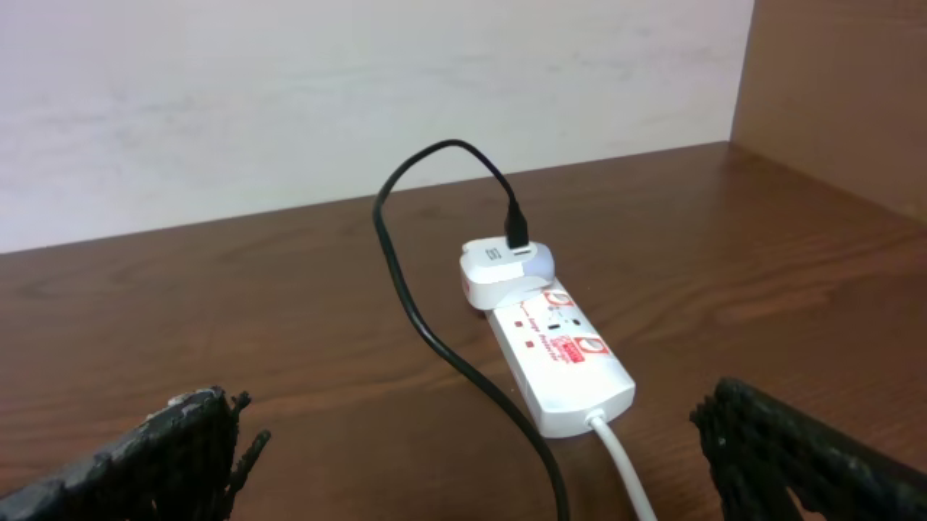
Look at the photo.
Q: For this image, determine the depth of the white adapter seen at (497,268). [cm] Format: JSON
A: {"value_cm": 34.1}
Q: The gripper needs to line up with the white adapter seen at (497,268); what side-to-side move does that take, in cm? Format: JSON Positive means right.
A: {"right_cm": 2.6}
